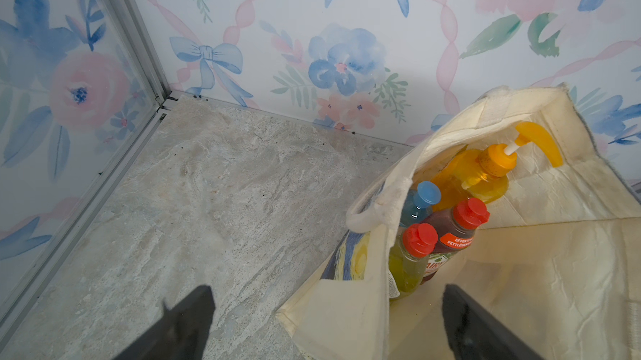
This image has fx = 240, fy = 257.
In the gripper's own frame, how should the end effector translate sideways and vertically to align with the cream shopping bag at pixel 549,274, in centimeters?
right by 26.2 centimeters, down by 15.6 centimeters
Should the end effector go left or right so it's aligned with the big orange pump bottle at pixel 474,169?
right
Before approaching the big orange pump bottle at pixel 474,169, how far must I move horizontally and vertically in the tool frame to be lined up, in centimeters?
right by 18.8 centimeters, down by 6.5 centimeters
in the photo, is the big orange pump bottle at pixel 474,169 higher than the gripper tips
yes
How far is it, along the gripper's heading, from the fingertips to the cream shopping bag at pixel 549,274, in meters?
0.134 meters
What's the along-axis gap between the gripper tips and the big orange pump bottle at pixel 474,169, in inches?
8.2 inches
